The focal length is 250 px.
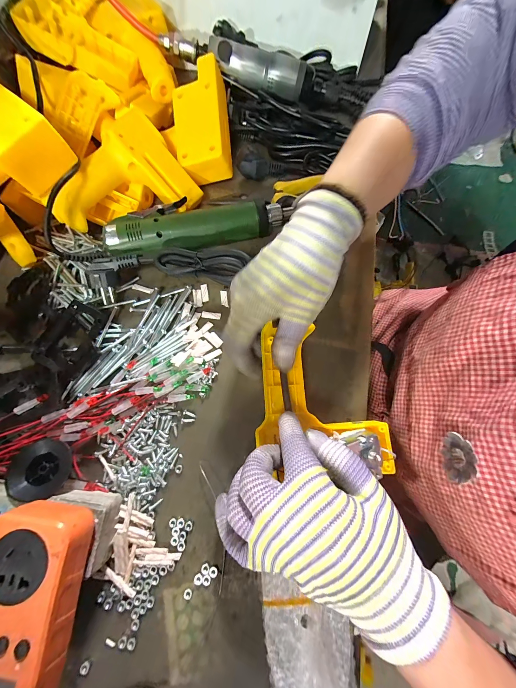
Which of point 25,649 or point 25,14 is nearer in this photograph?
point 25,649

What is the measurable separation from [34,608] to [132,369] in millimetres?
178

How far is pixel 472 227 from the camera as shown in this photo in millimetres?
1315

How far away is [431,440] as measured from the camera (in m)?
0.212

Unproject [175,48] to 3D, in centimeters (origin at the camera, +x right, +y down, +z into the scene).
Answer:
(-10.3, -37.0, 31.0)

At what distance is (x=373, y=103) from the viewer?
0.198 metres

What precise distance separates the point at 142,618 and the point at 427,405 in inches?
12.04

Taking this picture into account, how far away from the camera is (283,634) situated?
185 mm

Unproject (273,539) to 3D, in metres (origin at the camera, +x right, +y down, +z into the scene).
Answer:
(0.010, 0.122, 0.155)

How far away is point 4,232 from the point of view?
27.1 centimetres

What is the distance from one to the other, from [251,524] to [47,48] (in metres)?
0.528

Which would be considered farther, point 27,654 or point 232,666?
point 232,666

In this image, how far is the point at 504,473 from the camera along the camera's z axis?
15.5cm

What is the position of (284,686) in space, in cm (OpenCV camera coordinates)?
(1.9, 24.9, 18.0)

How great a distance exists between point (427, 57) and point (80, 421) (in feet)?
1.385

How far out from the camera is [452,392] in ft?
0.673

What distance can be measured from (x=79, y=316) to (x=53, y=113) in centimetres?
22.3

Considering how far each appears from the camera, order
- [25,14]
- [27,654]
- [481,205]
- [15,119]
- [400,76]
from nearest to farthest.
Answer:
[27,654], [400,76], [15,119], [25,14], [481,205]

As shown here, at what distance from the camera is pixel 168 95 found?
1.024 feet

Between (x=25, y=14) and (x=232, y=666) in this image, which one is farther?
(x=25, y=14)

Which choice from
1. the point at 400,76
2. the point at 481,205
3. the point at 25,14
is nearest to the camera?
the point at 400,76

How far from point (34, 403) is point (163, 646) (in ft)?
0.785

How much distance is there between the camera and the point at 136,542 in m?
0.219
